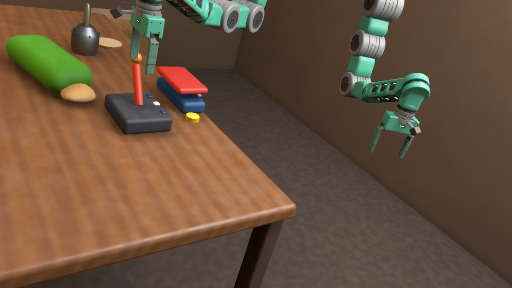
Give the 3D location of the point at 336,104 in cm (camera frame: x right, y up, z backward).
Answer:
(61.4, 30.1, -328.5)

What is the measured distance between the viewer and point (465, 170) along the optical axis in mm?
2534

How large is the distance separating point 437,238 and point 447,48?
1.14 meters

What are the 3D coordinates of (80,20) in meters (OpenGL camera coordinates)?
(-0.810, 0.570, -1.988)

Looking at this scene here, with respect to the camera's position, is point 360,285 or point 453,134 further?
point 453,134

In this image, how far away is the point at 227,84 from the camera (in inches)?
154.57

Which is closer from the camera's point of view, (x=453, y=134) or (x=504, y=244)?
(x=504, y=244)

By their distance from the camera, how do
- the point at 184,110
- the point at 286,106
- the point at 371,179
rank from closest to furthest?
the point at 184,110 → the point at 371,179 → the point at 286,106

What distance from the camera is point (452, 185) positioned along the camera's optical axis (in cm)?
260.6

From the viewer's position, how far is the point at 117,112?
123.2 cm

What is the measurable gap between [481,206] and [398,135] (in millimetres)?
671

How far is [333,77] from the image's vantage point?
3.29 m

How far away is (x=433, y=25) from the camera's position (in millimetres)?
2612

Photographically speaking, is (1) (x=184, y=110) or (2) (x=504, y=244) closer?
(1) (x=184, y=110)

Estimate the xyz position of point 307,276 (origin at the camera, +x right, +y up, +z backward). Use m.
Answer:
(0.243, -0.626, -2.035)

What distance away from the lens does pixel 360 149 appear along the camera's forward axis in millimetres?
3140

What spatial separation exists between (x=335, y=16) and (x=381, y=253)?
70.11 inches

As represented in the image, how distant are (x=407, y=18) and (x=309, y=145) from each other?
1.11m

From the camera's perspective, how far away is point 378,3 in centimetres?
156.3

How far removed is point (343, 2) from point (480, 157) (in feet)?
4.77

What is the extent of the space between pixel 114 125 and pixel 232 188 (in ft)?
1.34

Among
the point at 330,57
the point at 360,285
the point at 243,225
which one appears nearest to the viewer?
the point at 243,225

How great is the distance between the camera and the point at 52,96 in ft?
4.28
